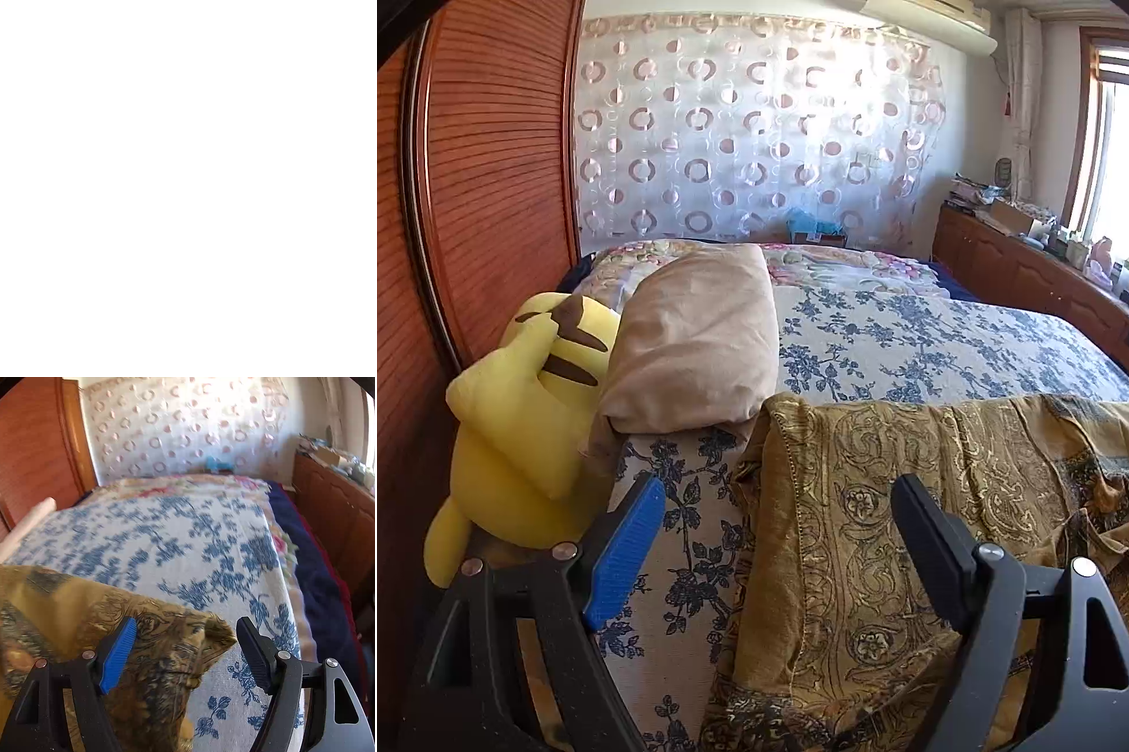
Question: Can you estimate how far the surface at (701, 99) is from the blue-flowered bed near (931, 342)? Give it in centimeters.
Answer: 189.0 cm.

Question: Can you estimate how far the surface at (916, 302) is from the surface at (623, 104)? Give it in centimeters.
Answer: 192.4 cm.

Question: Can you estimate how far the surface at (947, 504) is from the surface at (511, 238)? Give it in centimeters.
Answer: 94.3 cm.

